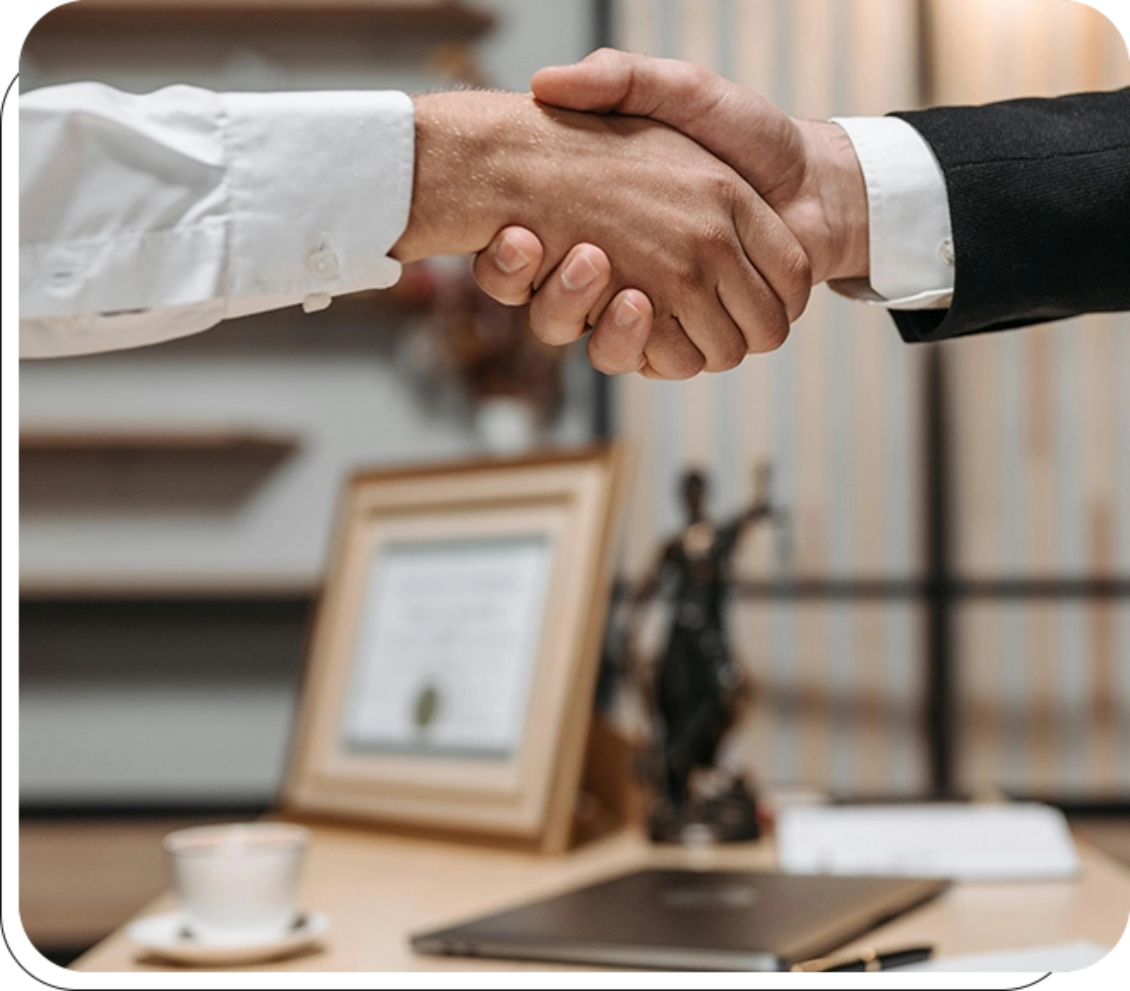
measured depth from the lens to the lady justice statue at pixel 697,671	1.459 meters
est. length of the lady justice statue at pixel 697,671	0.258 meters
